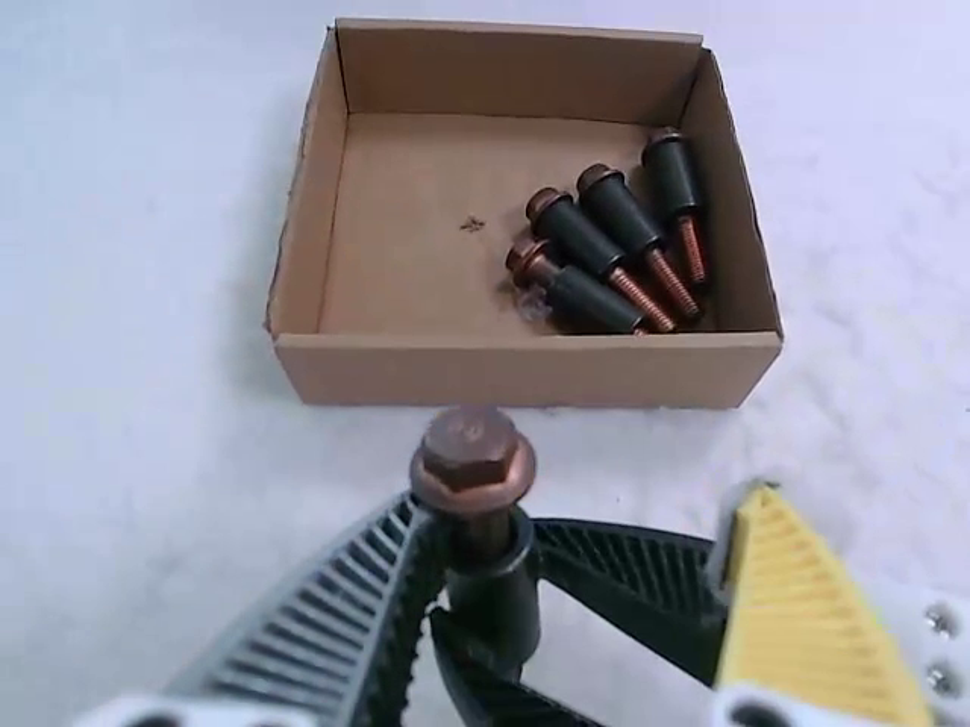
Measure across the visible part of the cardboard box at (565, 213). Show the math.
Real size ≈ 16.2 cm
Endpoints: (286, 211), (754, 215)
Size in the image = sqrt((754 - 286)^2 + (215 - 211)^2) = 468 px
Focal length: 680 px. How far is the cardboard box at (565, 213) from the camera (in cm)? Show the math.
Distance = focal length * real size / size in the image = 680 * 16.2 / 468 = 23.5 cm
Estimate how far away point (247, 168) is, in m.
0.277
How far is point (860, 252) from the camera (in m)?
0.262
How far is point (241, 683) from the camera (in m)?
0.083
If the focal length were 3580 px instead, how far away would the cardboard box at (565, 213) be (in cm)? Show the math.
Distance = focal length * real size / size in the image = 3580 * 16.2 / 468 = 123.9 cm
